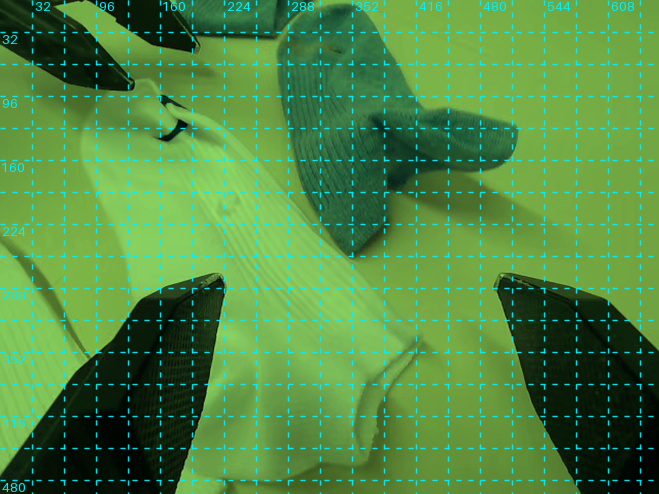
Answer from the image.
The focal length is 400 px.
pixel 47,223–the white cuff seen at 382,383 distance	16.4 centimeters
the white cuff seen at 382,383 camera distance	13.4 centimeters
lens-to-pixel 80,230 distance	17.9 centimeters
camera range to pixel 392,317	14.9 centimeters
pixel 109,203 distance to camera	18.8 centimeters
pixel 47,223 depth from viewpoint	18.2 centimeters
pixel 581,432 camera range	7.0 centimeters
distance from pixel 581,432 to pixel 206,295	7.8 centimeters
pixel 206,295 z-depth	9.1 centimeters
